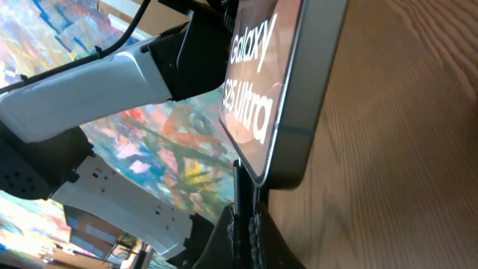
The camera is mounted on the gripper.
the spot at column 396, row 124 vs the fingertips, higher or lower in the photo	Higher.
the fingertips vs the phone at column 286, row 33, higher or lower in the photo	Lower.
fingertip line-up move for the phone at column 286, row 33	Right by 10 mm, up by 69 mm.
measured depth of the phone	47 mm.
